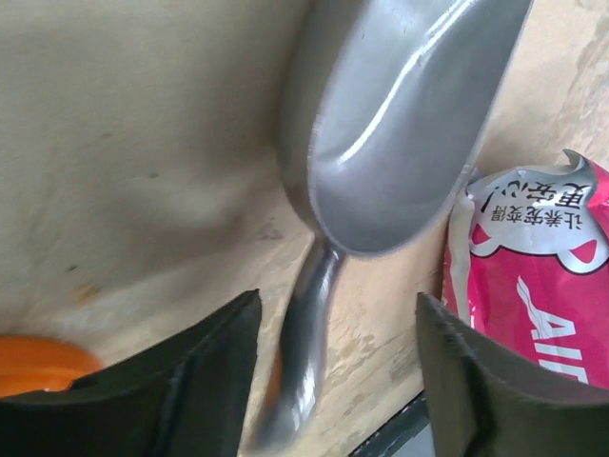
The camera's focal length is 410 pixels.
Measured from the fingertips, the silver scoop at (x=400, y=62) is 9.2cm away.
